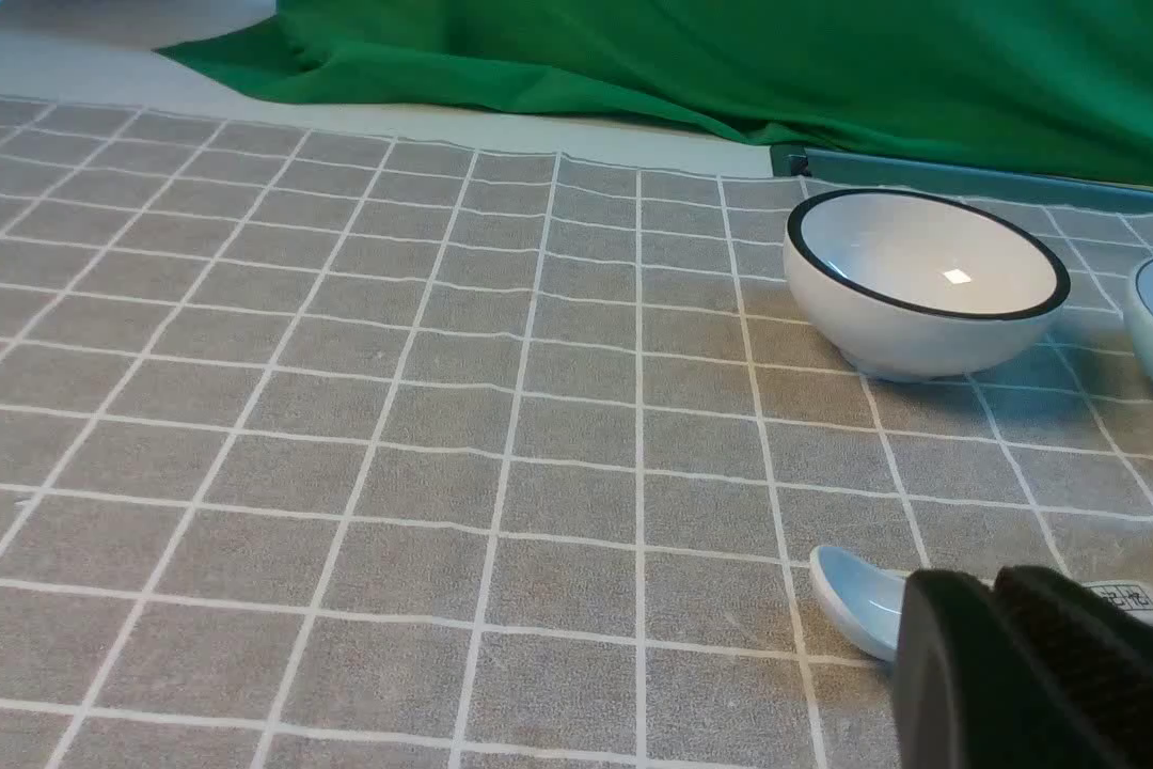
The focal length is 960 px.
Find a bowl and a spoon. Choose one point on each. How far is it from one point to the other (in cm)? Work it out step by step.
Bowl: at (928, 284), depth ≈ 42.9 cm
Spoon: at (856, 589), depth ≈ 28.0 cm
Gap in the image plane ≈ 12.7 cm
Depth gap = 42.9 - 28.0 = 14.9 cm
Total distance = √(gap in the image plane² + depth gap²) = √(12.7² + 14.9²) = 19.6 cm
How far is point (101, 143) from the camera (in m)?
0.511
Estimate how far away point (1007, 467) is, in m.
0.369
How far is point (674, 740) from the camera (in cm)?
25.6
